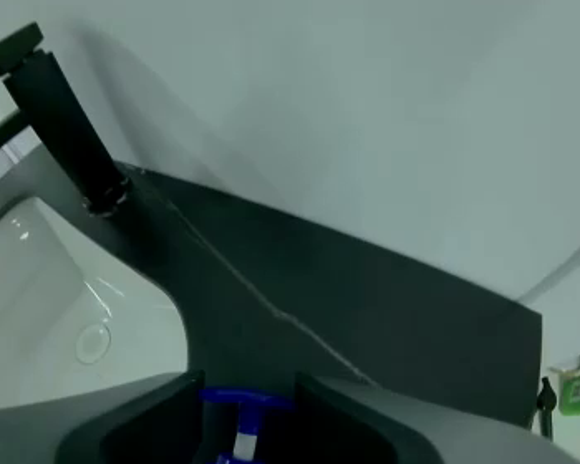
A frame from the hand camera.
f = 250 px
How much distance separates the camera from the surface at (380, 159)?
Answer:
roughly 18 centimetres
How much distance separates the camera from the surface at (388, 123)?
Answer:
roughly 16 centimetres
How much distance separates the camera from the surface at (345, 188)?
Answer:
roughly 21 centimetres
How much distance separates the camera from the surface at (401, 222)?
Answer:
roughly 21 centimetres
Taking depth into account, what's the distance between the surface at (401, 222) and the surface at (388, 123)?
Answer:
roughly 8 centimetres
